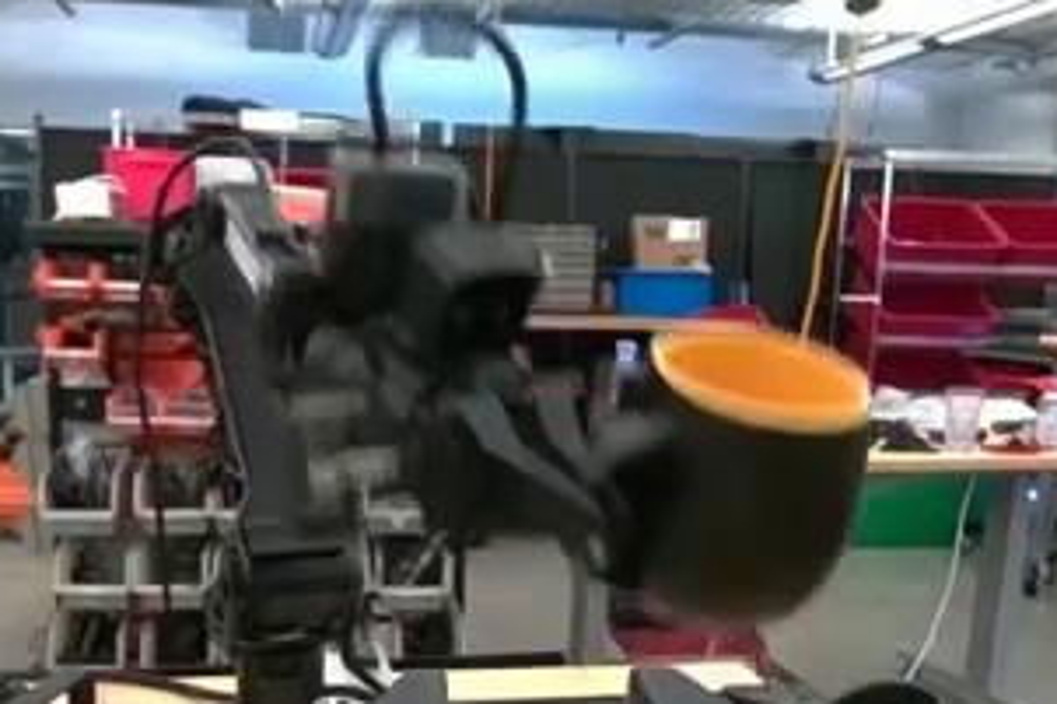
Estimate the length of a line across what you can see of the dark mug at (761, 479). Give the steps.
Real size ≈ 9.4 cm
Opposite edges: (604, 440), (855, 503)
Apparent size = √((855 - 604)² + (503 - 440)²) = 259 px
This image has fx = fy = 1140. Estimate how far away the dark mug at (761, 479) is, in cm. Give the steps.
Distance = focal length × real size / apparent size = 1140 × 9.4 / 259 = 41.4 cm
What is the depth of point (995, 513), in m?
3.03
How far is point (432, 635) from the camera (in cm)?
235.0
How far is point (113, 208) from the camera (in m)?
2.19
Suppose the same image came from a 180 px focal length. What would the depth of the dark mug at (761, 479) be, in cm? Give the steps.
Distance = focal length × real size / apparent size = 180 × 9.4 / 259 = 6.5 cm
